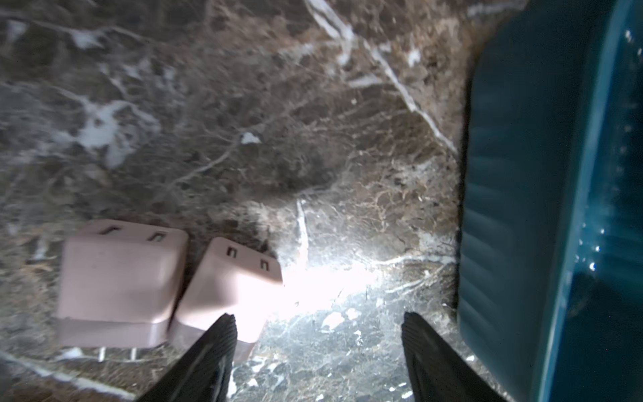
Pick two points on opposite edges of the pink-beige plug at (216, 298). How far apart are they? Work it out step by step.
True span ≈ 3.9 cm
Edges: (189, 284), (264, 323)
Span in pixels = √((264 − 189)² + (323 − 284)²) = 85 px
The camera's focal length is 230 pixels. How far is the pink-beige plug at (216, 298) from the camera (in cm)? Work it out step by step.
Distance = focal length × true span ÷ span in pixels = 230 × 3.9 ÷ 85 = 10.6 cm
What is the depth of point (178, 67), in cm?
10.2
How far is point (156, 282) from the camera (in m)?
0.095
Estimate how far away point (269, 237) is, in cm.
12.9
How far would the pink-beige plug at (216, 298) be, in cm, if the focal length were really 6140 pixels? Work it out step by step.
Distance = focal length × true span ÷ span in pixels = 6140 × 3.9 ÷ 85 = 281.7 cm
